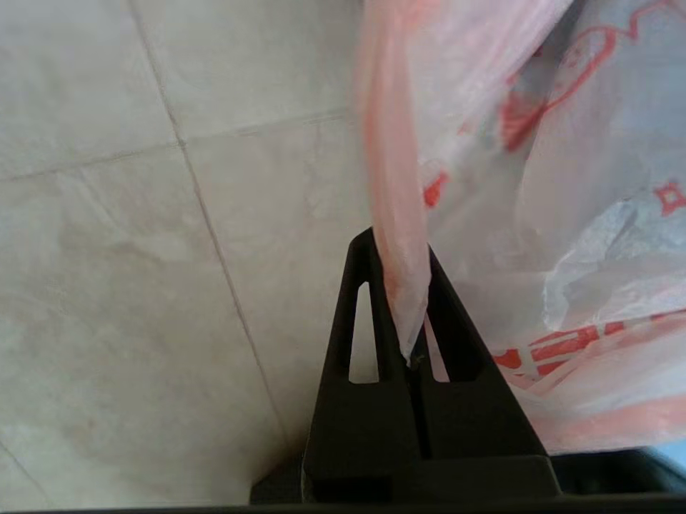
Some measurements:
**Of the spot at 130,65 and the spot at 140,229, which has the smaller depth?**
The spot at 130,65.

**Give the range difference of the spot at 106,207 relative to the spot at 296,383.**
Roughly -124 mm.

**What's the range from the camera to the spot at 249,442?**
Roughly 572 mm.

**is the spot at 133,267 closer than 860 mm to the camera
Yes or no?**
Yes.

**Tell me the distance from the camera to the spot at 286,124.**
Roughly 400 mm.

